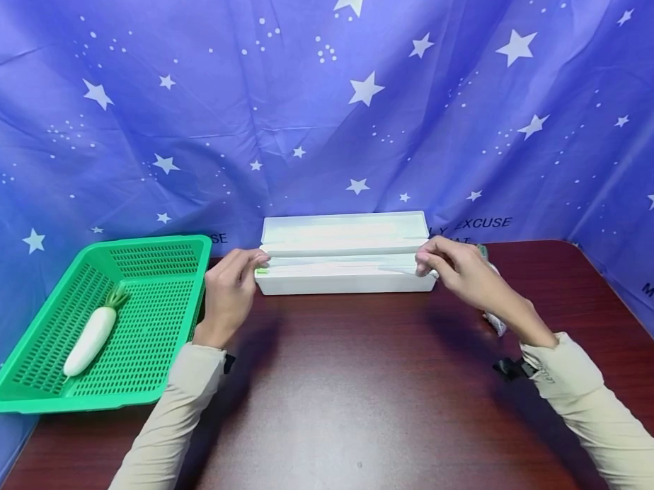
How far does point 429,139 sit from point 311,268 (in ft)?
1.098

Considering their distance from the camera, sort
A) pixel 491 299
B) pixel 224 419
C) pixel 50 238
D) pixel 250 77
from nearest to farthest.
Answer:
pixel 491 299 < pixel 250 77 < pixel 224 419 < pixel 50 238

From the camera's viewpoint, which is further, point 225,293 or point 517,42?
point 517,42

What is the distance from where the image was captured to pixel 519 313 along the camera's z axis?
1.269 feet

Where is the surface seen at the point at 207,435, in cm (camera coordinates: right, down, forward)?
(-18.1, 31.9, 49.2)

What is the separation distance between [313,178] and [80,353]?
52.8 centimetres

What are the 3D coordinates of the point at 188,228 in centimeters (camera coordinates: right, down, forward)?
(-29.3, -4.0, 68.6)

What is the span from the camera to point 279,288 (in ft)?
2.096

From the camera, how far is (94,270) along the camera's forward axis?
2.151 ft

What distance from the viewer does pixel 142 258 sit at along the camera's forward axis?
2.238 ft

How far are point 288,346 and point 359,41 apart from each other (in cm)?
52.9

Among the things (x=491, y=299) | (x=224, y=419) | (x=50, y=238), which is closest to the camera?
(x=491, y=299)

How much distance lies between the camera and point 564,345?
0.372 metres

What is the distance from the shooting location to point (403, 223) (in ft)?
2.191

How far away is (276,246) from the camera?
2.152ft

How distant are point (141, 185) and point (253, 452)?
520 millimetres

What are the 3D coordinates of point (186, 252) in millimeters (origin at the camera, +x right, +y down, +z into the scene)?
(-295, 18, 681)

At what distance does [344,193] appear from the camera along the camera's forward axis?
65.2 cm

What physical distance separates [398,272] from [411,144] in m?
0.249

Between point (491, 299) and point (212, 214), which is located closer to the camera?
point (491, 299)

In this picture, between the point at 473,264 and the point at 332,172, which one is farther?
the point at 332,172

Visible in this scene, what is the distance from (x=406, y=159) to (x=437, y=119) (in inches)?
3.56

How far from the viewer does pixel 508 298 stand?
0.395 m
